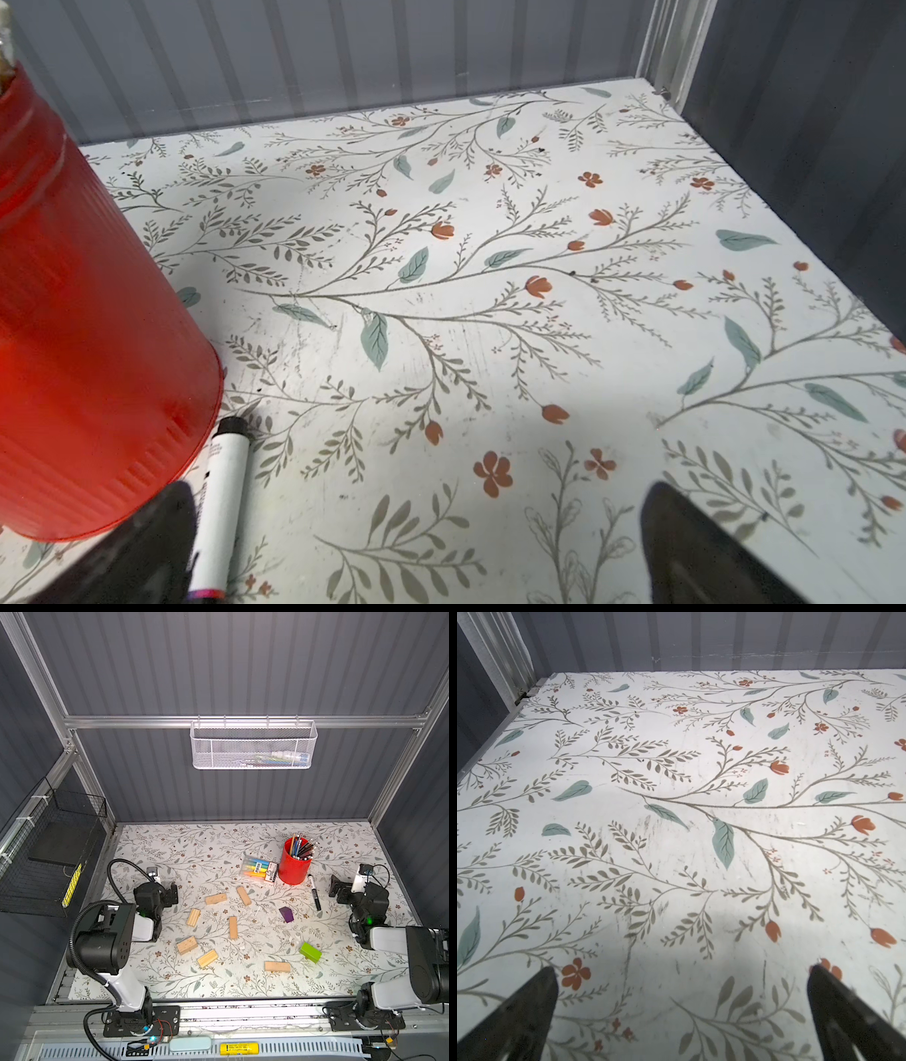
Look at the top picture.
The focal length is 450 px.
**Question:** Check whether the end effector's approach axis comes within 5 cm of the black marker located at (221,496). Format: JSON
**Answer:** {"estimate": false}

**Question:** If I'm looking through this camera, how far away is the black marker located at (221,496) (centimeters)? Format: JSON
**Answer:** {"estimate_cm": 18.3}

